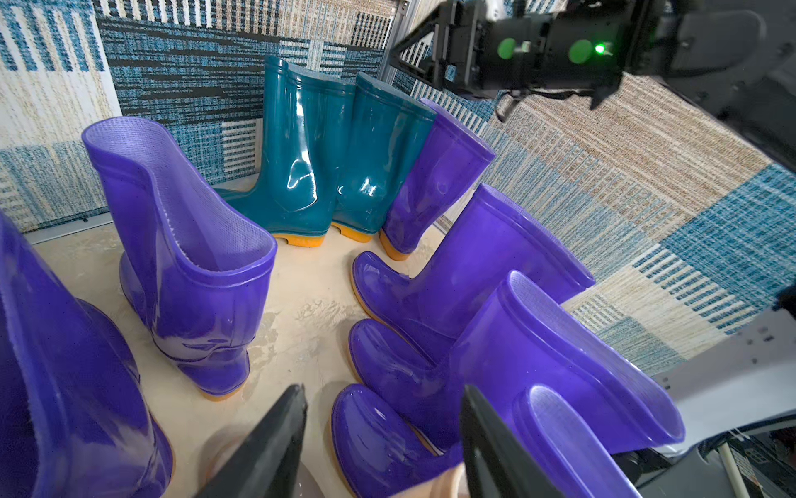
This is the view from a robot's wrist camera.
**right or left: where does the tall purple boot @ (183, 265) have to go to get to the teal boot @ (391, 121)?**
right

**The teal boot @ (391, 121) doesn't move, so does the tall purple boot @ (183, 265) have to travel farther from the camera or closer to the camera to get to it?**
farther

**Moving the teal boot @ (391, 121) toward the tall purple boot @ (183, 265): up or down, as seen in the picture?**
down

